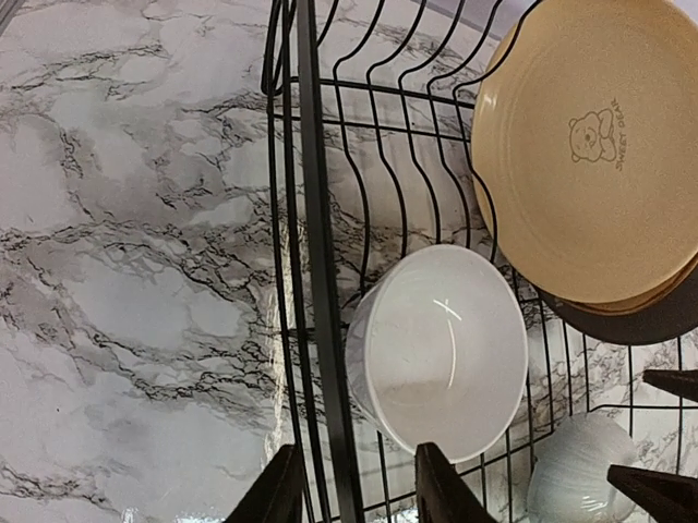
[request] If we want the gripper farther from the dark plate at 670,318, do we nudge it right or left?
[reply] left
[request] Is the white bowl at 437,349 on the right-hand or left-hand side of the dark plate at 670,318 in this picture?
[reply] left
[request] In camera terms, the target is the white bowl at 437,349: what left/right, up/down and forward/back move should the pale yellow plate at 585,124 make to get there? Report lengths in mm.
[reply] left 96, down 142, forward 27
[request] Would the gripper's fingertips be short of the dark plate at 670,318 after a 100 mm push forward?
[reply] No.
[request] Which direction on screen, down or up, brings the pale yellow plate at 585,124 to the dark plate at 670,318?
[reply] down
